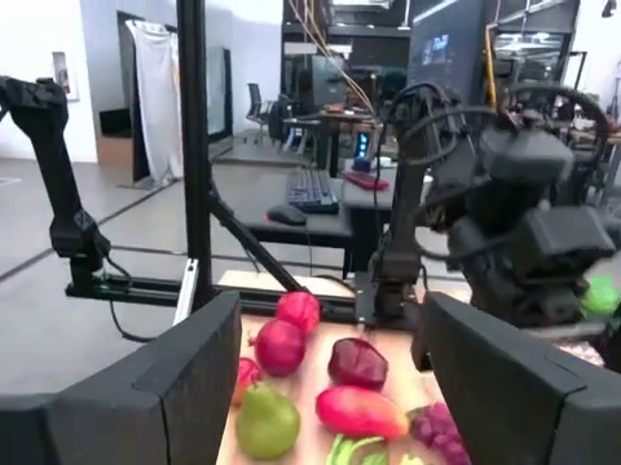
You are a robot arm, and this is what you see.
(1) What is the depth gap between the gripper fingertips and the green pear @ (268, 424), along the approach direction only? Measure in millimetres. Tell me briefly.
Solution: About 278 millimeters along the axis.
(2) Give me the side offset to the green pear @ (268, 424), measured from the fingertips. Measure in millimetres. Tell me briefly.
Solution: About 45 millimeters left, I think.
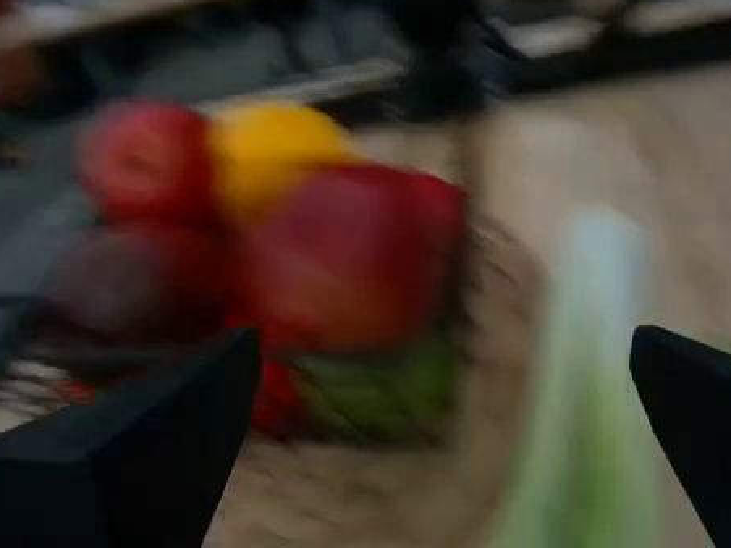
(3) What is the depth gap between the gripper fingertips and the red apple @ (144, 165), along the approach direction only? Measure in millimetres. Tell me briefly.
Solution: About 186 millimeters along the axis.
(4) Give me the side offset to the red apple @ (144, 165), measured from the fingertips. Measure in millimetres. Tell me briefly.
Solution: About 154 millimeters left, I think.
